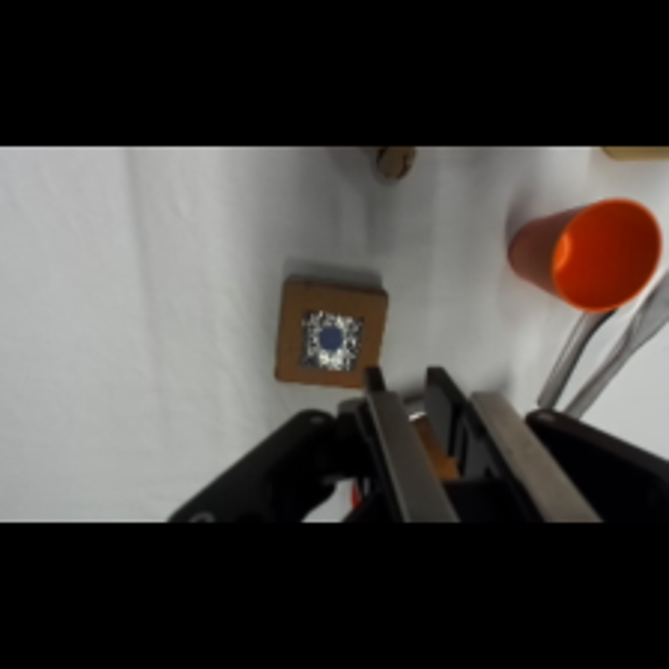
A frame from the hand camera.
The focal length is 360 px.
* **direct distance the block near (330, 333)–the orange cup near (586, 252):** 231 millimeters
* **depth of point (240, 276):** 324 millimeters
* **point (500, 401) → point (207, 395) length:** 304 millimeters
